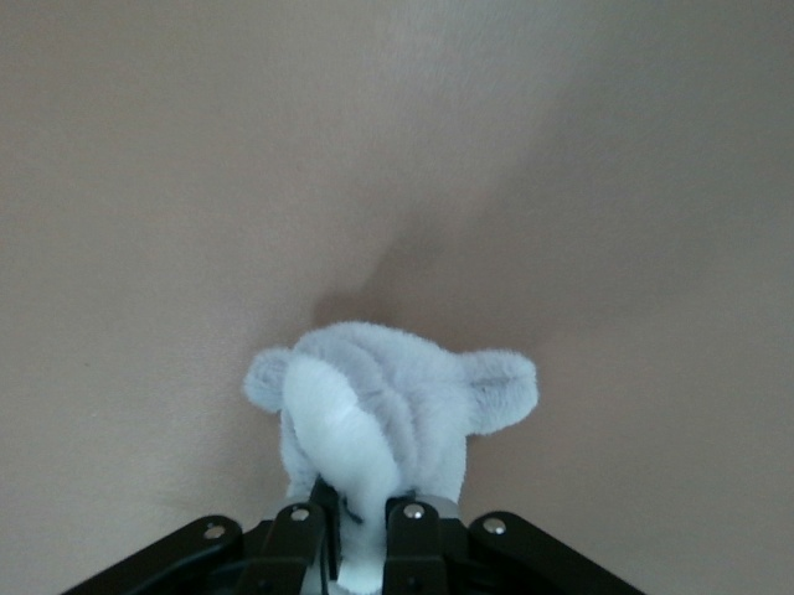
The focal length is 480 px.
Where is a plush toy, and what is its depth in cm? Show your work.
Location: (379, 405)
Endpoints: (292, 348), (458, 495)
Span in pixels = √((458 − 292)² + (495 − 348)²) = 222 px
Real span ≈ 7.1 cm
Depth = focal length × real span ÷ span in pixels = 480 × 7.1 ÷ 222 = 15.4 cm
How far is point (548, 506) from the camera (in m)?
0.227
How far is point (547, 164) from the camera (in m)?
0.203
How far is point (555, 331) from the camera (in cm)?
21.6
